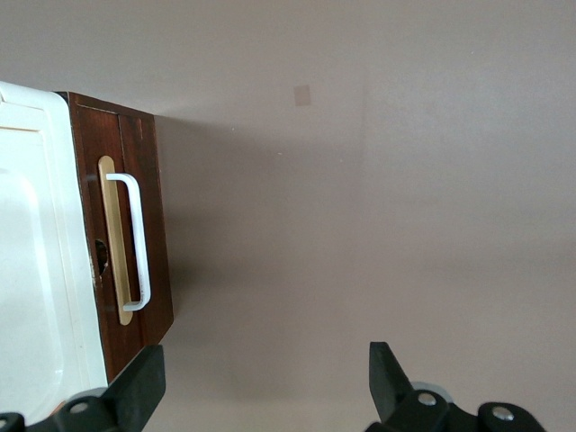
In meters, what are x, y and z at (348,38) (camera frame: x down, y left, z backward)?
(-0.270, -0.086, -0.514)

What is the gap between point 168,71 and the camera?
0.53 metres

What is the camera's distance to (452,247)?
0.58 metres

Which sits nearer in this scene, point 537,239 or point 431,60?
point 431,60

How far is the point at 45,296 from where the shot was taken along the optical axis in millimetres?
307

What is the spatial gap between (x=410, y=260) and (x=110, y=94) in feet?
1.80

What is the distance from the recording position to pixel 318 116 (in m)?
0.54

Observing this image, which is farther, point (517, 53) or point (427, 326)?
point (427, 326)

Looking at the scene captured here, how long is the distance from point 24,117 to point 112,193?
12.7 centimetres

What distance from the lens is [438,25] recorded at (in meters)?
0.51

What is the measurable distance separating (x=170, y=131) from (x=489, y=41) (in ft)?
1.64

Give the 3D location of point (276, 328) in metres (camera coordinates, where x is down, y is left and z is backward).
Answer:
(0.188, 0.024, -0.611)

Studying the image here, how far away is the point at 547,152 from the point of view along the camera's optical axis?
1.788 ft

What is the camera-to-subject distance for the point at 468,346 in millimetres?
614

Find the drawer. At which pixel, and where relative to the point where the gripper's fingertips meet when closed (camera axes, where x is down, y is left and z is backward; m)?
(157, 234), offset (-0.031, 0.194, -0.378)

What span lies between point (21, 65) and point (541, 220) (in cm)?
85.3

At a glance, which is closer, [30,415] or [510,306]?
[30,415]

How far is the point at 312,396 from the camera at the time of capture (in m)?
0.64
